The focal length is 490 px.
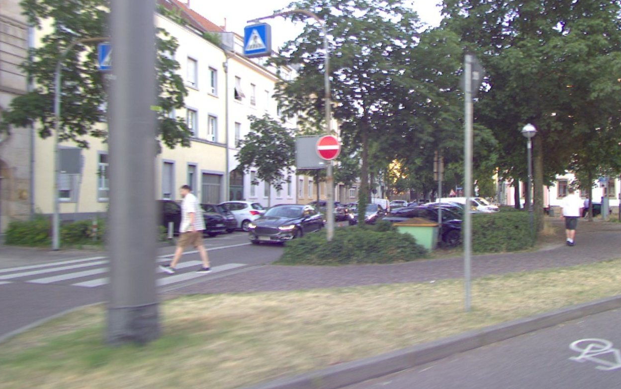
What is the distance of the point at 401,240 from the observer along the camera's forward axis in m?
12.3

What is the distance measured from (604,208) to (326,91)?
30.8 meters

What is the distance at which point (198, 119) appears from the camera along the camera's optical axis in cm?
3250

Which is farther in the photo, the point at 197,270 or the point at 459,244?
the point at 459,244

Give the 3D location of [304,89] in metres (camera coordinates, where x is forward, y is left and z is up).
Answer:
(15.55, 0.19, 3.16)

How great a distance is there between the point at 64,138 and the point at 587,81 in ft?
69.4

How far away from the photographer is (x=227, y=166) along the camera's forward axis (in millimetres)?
35784

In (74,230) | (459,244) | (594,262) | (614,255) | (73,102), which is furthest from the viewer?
(73,102)

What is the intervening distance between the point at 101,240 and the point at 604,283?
14107 mm

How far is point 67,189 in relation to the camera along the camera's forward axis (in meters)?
22.8

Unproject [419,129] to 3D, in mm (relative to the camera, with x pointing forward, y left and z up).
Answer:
(12830, -2869, 1639)

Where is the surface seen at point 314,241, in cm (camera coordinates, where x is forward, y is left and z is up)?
(1289, -11, -118)

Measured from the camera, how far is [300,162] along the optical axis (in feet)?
42.2

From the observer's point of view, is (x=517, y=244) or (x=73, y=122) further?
(x=73, y=122)

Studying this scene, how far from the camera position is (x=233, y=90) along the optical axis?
41.2 meters

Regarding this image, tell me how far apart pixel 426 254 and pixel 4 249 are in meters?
12.8

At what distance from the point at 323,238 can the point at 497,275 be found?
5022 mm

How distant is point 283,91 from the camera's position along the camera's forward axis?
50.5 ft

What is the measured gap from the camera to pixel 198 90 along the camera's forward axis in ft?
107

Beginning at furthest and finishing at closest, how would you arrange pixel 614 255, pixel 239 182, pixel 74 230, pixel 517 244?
pixel 239 182 → pixel 74 230 → pixel 517 244 → pixel 614 255

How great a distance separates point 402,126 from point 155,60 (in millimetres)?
9869

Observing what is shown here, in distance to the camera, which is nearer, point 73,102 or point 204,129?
point 73,102

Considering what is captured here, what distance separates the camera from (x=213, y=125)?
1365 inches
